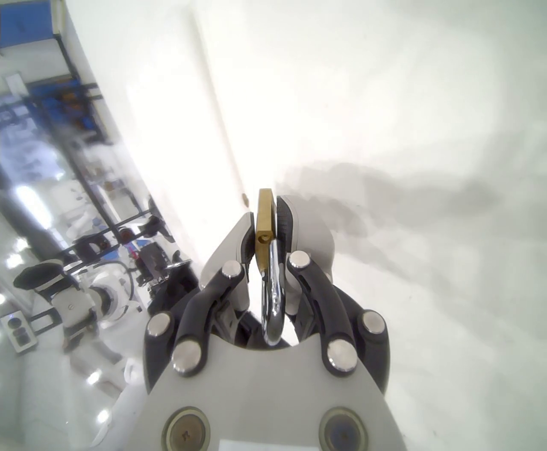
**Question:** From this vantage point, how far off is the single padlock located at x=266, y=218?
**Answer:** About 10.8 cm.

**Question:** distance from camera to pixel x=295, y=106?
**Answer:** About 10.5 cm.

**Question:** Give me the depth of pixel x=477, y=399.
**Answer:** About 11.0 cm.

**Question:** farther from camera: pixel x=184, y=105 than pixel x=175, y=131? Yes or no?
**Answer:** No.

